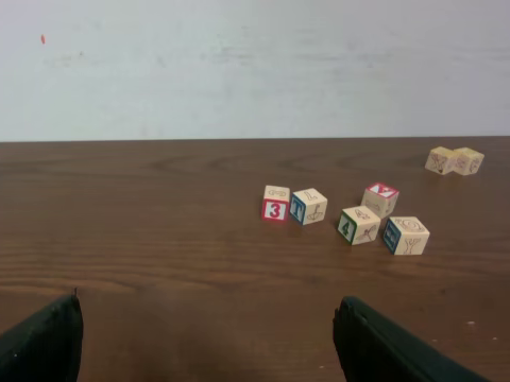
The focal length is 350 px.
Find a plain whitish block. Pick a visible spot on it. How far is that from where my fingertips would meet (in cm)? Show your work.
Where the fingertips would meet: at (206, 313), depth ≈ 9.5 cm
Plain whitish block: at (309, 202), depth ≈ 38.9 cm
Forward = object depth − fingertip depth = 38.9 − 9.5 = 29.4 cm
Right of the fingertips ≈ 11.4 cm
Down from the fingertips ≈ -2.2 cm
Total distance = √(forward² + right² + down²) = √(29.4² + 11.4² + (-2.2)²) = 31.6 cm
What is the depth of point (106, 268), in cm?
34.0
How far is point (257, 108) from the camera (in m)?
0.583
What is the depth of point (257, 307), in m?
0.302
